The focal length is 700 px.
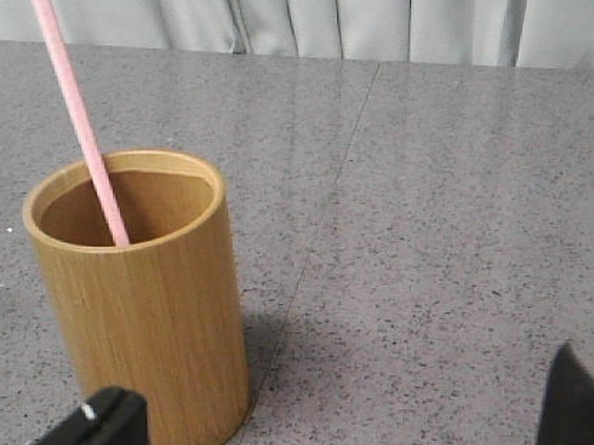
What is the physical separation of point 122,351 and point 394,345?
0.165 metres

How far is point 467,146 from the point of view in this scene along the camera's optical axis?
585 millimetres

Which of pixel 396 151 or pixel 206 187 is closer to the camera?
pixel 206 187

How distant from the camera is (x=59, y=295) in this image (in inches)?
11.44

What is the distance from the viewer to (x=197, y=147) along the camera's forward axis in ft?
1.981

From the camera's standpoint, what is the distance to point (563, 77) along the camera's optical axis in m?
0.687

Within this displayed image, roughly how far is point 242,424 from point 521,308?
0.596 feet

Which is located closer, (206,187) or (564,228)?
(206,187)

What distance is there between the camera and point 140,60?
2.522 feet

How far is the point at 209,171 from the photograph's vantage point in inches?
12.50

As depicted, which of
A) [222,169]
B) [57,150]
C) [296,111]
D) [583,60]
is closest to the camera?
[222,169]

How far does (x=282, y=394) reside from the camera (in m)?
0.373

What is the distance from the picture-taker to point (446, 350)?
0.393m

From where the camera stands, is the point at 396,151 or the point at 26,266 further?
the point at 396,151

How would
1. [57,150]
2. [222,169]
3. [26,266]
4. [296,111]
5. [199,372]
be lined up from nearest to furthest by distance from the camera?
[199,372]
[26,266]
[222,169]
[57,150]
[296,111]

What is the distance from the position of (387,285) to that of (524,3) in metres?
0.393

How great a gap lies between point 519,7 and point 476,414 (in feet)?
1.565

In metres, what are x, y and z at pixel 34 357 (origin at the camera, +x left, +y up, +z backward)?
(0.148, -0.077, -0.405)

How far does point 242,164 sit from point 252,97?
127 millimetres

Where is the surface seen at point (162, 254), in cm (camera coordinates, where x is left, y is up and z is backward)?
(5.2, -1.2, -27.4)

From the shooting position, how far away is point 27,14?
2.677 ft

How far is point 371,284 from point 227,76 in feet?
1.180

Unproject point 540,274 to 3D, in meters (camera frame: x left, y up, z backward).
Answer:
(-0.156, -0.033, -0.444)
